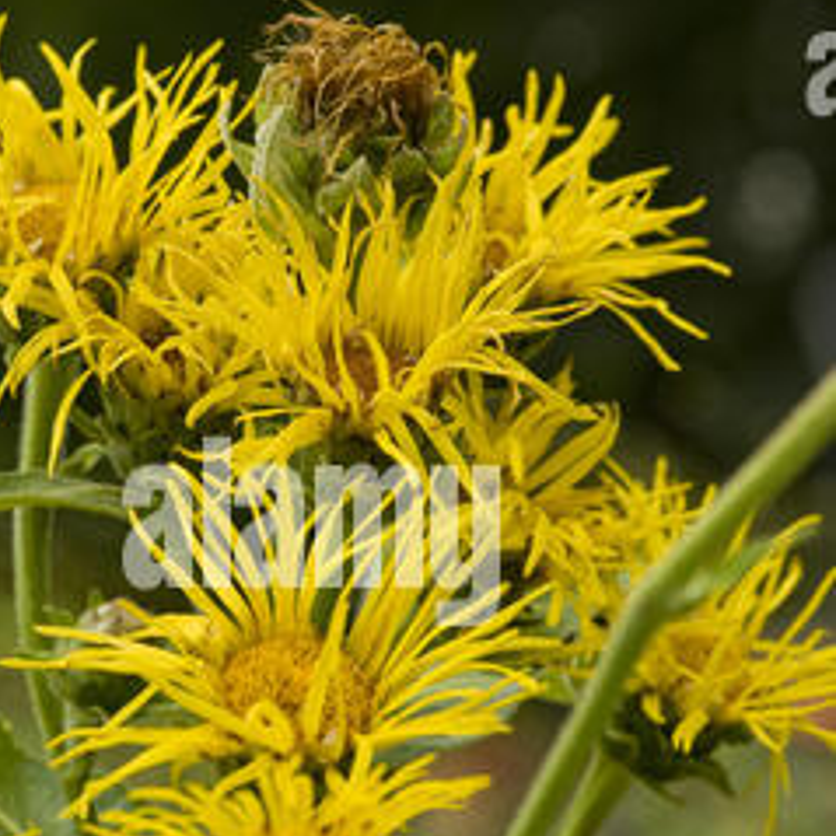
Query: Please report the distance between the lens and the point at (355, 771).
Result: Roughly 0.404 m.
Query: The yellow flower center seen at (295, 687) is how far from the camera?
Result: Roughly 0.427 m.
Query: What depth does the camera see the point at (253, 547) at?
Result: Roughly 0.443 m.
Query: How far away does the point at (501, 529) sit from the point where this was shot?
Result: Roughly 0.457 m.
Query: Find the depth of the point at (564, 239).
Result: Roughly 0.477 m.
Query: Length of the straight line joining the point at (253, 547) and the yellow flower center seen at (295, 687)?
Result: Roughly 0.027 m.
